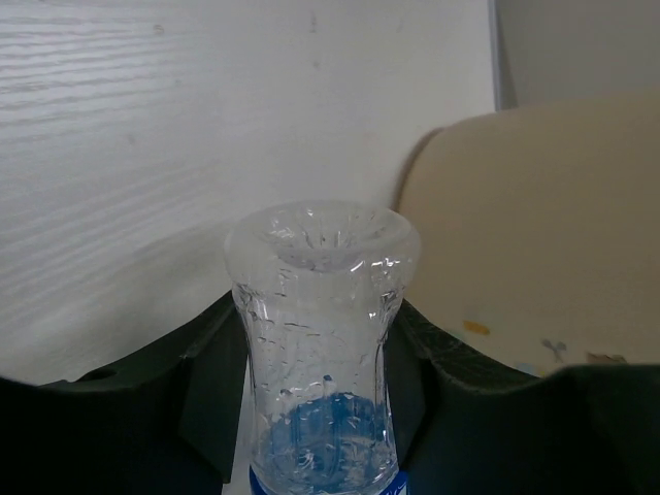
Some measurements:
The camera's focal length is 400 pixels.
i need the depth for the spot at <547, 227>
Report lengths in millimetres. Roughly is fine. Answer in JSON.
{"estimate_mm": 224}
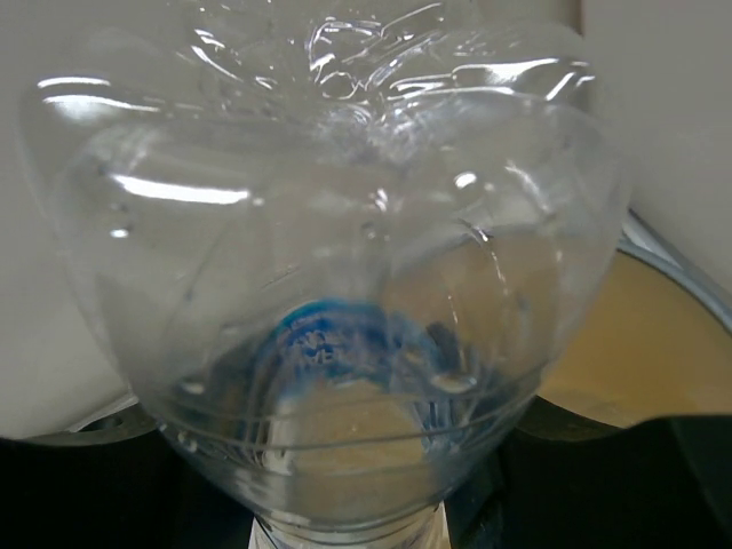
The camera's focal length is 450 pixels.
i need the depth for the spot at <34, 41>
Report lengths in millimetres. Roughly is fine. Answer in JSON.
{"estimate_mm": 397}
